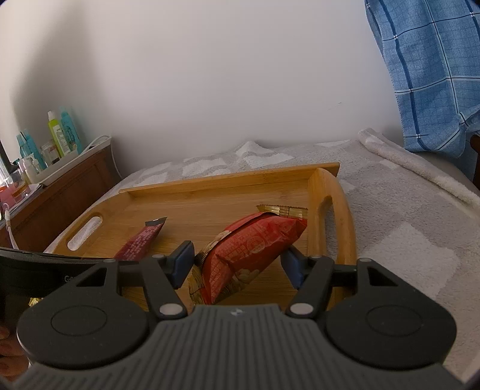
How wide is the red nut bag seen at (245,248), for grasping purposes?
roughly 3.1 centimeters
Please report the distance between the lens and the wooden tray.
28.5 centimeters from the camera.
